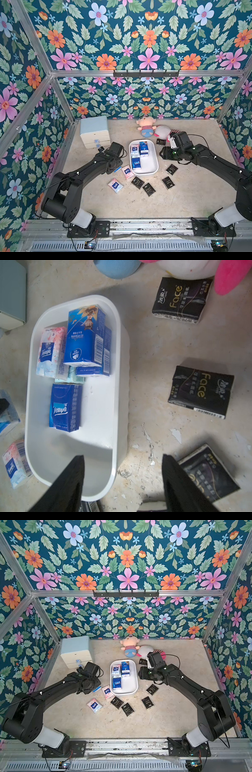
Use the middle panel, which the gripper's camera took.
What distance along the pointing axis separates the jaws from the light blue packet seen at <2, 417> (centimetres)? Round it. 14 cm
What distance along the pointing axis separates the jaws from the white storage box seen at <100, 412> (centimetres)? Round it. 13 cm
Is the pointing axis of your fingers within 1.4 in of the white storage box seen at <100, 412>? no
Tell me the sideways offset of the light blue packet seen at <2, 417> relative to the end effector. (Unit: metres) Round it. 0.21 m to the left
